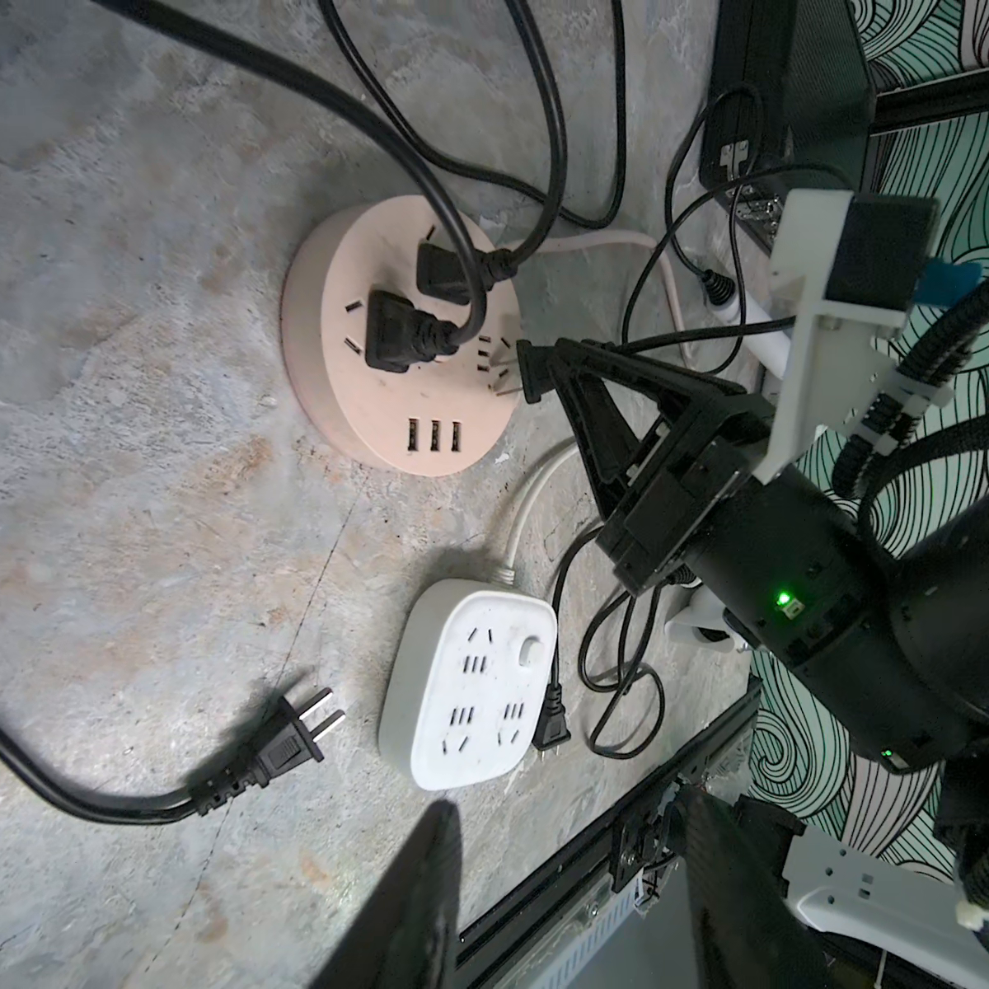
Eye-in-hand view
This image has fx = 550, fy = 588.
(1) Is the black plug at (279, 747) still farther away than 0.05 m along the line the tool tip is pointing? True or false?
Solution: true
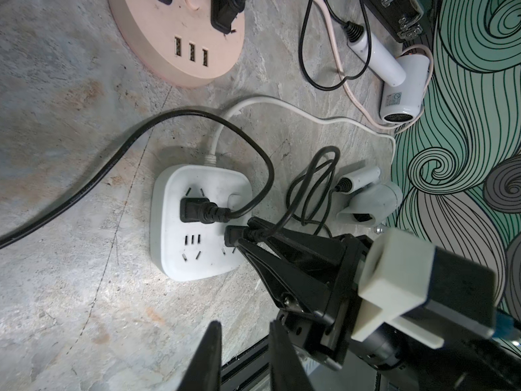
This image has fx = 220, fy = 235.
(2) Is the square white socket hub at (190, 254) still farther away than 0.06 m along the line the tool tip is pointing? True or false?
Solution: true
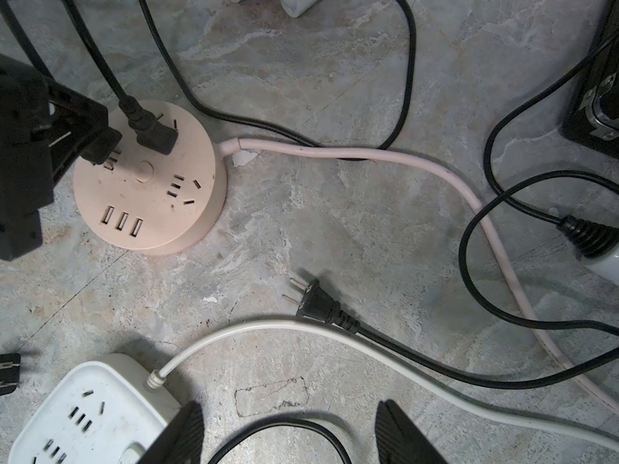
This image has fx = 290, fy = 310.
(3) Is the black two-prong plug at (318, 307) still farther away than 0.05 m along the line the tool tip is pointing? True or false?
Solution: true
